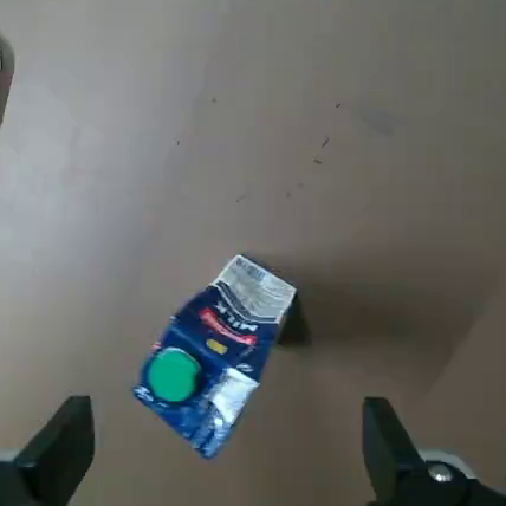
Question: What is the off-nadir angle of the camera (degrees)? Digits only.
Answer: 14

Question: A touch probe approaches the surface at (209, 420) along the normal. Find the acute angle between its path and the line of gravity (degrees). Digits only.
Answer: 8

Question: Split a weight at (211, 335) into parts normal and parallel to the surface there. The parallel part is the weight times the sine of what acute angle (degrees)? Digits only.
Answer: 86

